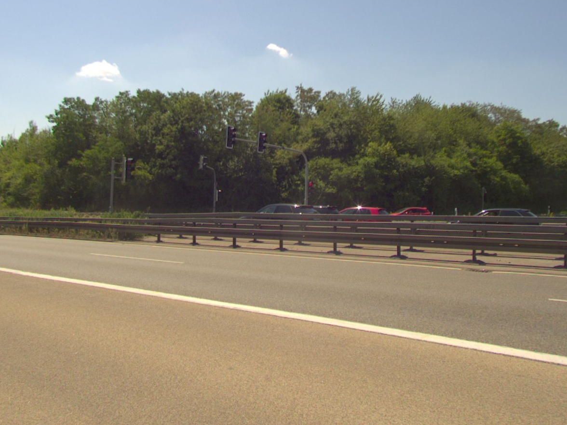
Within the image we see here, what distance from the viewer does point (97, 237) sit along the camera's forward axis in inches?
842

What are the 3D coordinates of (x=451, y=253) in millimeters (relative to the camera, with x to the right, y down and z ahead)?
(4844, 1138, 14334)

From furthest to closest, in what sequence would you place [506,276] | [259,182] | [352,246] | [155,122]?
1. [155,122]
2. [259,182]
3. [352,246]
4. [506,276]

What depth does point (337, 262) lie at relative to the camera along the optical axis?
521 inches

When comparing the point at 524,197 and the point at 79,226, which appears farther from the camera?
the point at 524,197

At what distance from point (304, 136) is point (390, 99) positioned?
23610 mm

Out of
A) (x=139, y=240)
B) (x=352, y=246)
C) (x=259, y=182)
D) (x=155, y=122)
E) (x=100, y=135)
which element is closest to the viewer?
(x=352, y=246)

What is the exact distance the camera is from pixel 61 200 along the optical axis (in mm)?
60138

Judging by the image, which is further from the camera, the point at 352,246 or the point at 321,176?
the point at 321,176

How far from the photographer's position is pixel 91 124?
68.2 meters

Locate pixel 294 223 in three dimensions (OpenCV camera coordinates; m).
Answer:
(0.36, 0.34, 15.65)

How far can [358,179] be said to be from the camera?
56.2 metres

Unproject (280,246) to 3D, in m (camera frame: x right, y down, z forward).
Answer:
(-0.13, 1.18, 17.19)

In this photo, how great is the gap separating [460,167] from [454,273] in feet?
173

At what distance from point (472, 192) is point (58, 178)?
52.4 m

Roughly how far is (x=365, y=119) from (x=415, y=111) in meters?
14.2

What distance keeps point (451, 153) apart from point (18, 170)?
194 ft

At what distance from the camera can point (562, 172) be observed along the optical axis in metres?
67.4

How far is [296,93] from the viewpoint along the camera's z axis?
2702 inches

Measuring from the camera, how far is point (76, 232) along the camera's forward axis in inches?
885

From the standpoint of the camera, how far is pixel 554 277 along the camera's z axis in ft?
33.9

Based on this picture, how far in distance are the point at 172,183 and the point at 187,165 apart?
109 inches
